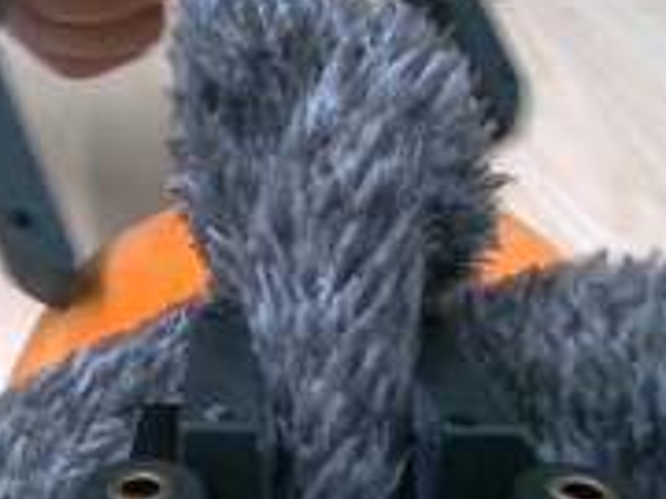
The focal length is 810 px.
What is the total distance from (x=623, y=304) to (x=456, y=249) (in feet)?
0.08

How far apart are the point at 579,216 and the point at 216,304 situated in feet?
0.67

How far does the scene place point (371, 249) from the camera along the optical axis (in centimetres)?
8.2

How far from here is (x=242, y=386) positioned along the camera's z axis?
79 millimetres

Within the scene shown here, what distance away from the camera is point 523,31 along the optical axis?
35.8cm

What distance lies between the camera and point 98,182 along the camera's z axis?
0.933ft

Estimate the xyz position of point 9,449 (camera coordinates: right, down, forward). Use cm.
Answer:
(-3.7, 2.3, 8.7)

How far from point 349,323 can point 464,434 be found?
0.051 ft

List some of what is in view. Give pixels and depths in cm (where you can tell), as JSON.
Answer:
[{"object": "orange fruit", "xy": [123, 282]}, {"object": "grey cloth", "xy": [320, 208], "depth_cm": 8.2}]

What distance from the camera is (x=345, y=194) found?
8.2 centimetres

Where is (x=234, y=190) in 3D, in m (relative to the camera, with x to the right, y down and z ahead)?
(-0.011, -0.006, 0.089)

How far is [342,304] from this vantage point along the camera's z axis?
8.1 centimetres

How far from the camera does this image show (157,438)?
0.265ft

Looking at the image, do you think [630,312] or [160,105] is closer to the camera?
[630,312]

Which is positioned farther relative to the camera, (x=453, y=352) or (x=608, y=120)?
(x=608, y=120)

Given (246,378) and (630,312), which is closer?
(246,378)

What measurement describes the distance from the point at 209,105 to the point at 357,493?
46 millimetres

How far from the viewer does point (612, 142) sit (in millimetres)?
305
